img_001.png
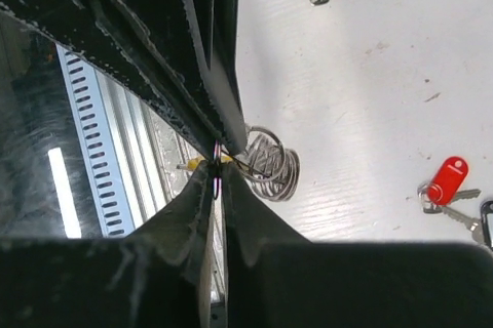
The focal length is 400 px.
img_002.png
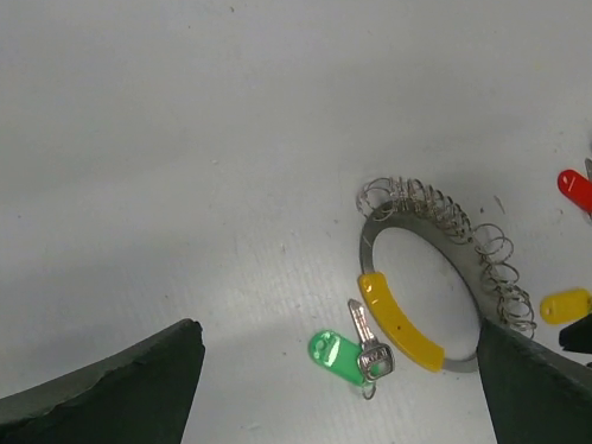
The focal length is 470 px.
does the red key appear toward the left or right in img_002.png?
right

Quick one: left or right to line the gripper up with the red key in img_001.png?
right

